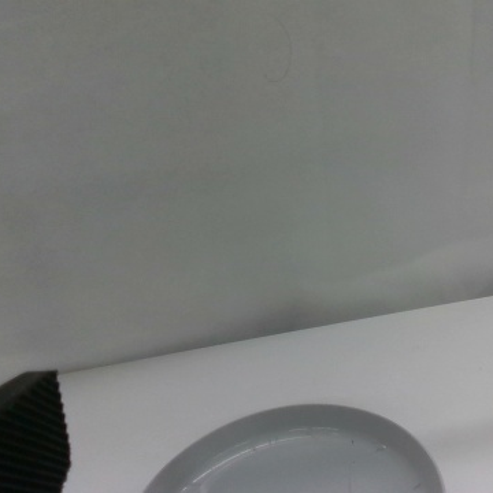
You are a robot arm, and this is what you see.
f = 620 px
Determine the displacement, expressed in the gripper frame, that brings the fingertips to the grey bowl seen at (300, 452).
Left 0.3 inches, down 8.3 inches and forward 9.8 inches.
